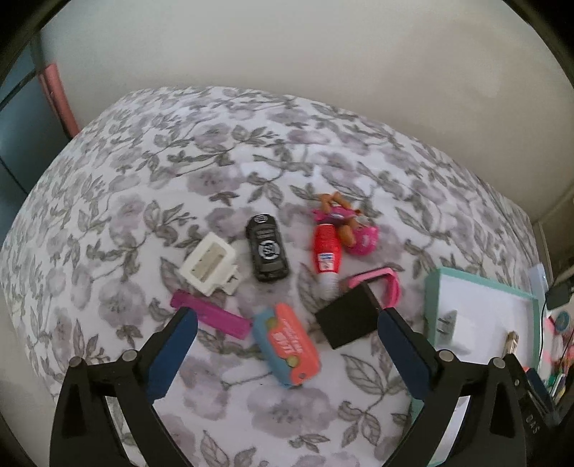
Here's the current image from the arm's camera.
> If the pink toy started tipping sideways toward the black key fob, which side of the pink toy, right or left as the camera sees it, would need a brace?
left
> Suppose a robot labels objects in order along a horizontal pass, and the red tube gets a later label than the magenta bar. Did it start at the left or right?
left
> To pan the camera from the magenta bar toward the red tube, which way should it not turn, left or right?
left
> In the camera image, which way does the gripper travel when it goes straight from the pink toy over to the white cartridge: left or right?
left
